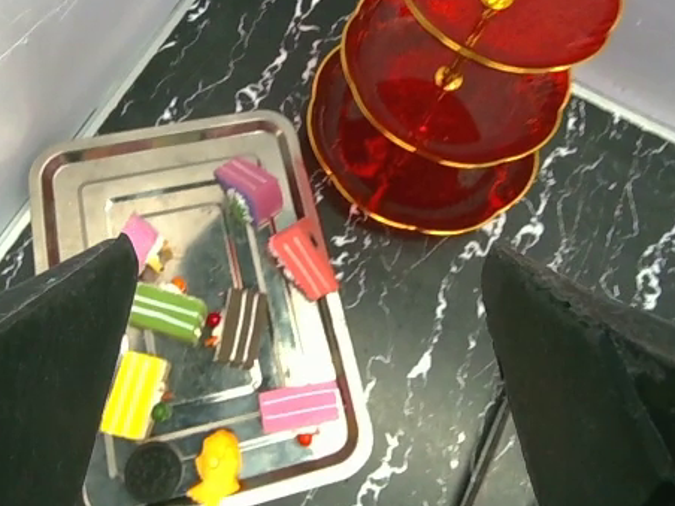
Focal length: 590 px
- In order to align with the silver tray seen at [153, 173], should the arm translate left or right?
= left
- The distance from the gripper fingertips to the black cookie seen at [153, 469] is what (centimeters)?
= 40.2
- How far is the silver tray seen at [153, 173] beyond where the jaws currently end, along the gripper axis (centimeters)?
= 28.8
